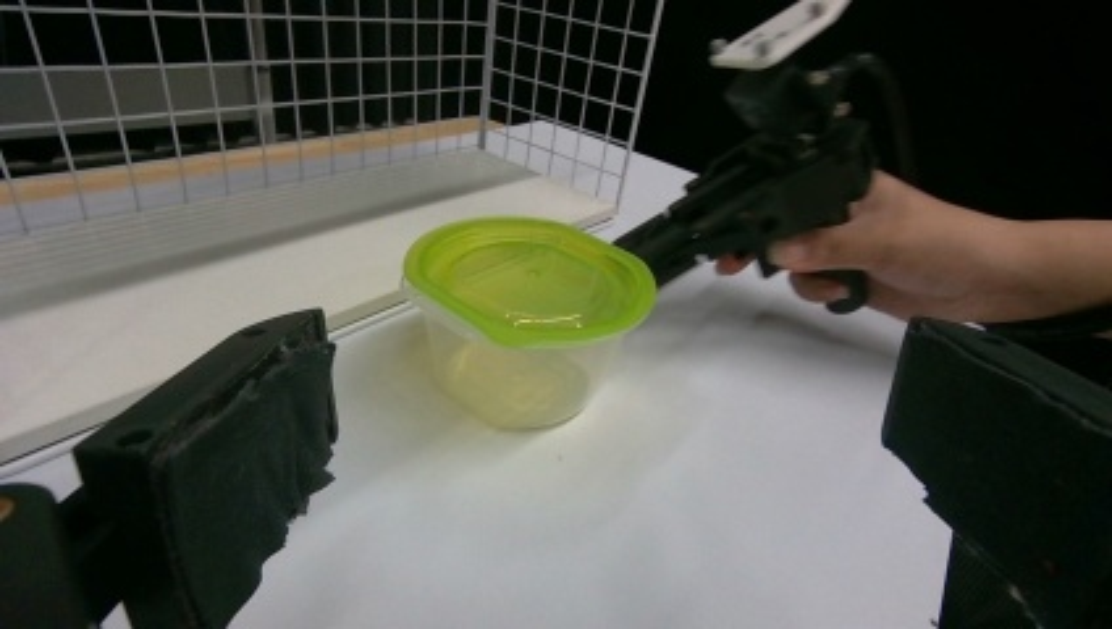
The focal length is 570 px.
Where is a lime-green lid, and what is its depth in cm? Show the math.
Location: (541, 284)
Endpoints: (407, 281), (654, 281)
Size in the image = 654 - 407 = 247 px
True size ≈ 10.5 cm
Distance = focal length × true size / size in the image = 570 × 10.5 / 247 = 24.2 cm
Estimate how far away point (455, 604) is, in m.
0.18
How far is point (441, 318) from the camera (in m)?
0.21
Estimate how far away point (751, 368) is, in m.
0.32
